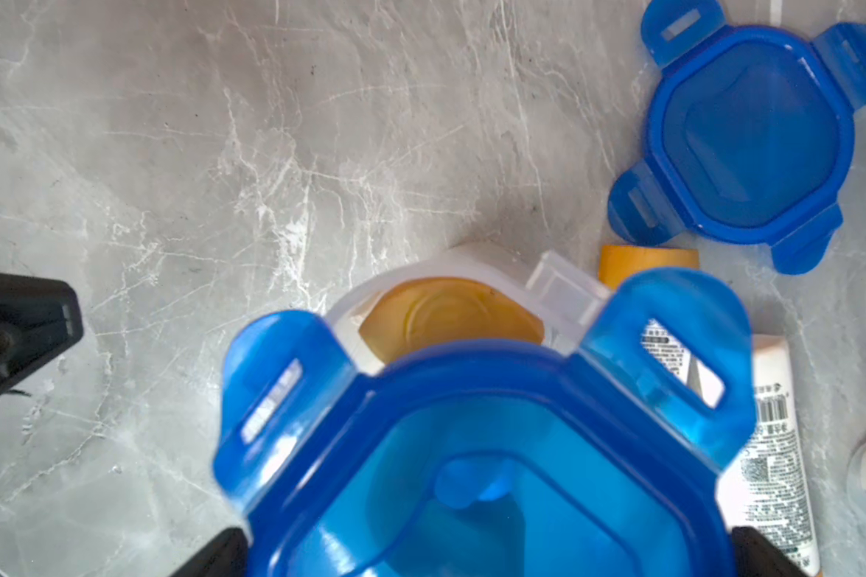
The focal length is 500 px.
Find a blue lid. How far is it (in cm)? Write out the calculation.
Location: (749, 133)
Opposite edges: (648, 112), (851, 156)
Span in the image = √((851 − 648)² + (156 − 112)²) = 208 px
Actual span ≈ 8.5 cm
Depth = focal length × actual span / span in the image = 500 × 8.5 / 208 = 20.4 cm
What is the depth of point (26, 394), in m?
0.24
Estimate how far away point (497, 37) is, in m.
0.22
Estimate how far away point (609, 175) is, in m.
0.22
